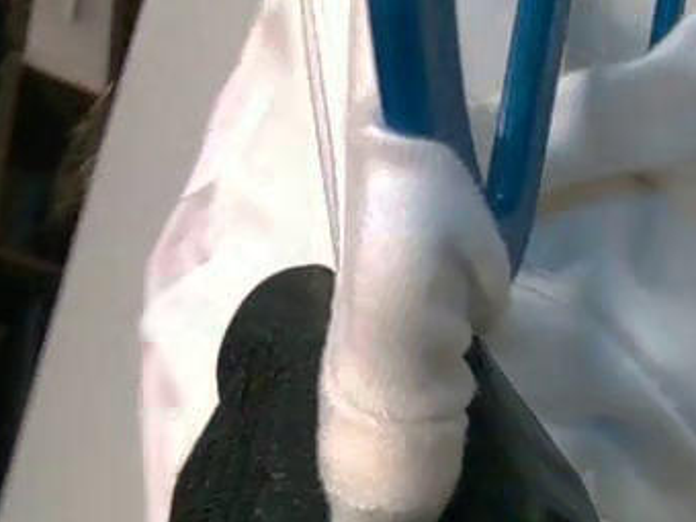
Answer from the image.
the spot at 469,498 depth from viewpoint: 62 mm
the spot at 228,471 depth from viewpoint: 64 mm
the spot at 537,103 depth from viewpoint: 92 mm
